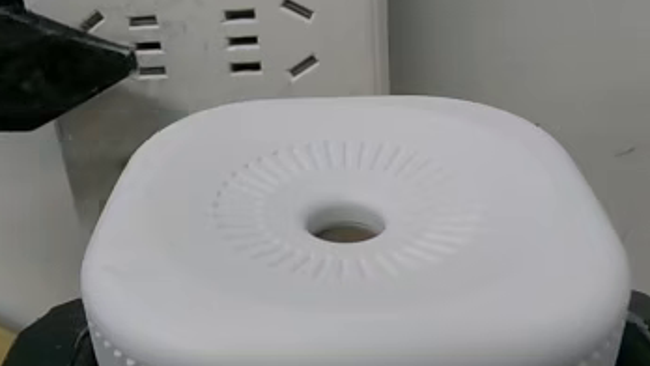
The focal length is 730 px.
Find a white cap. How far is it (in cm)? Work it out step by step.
Pixel: (355, 299)
Opposite edges: (99, 362), (613, 362)
Span in the image = 613 - 99 = 514 px
Physical span ≈ 5.0 cm
Distance from the camera = focal length × physical span / span in the image = 730 × 5.0 / 514 = 7.1 cm
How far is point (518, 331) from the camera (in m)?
0.06
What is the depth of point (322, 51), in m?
0.19
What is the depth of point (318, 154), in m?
0.09
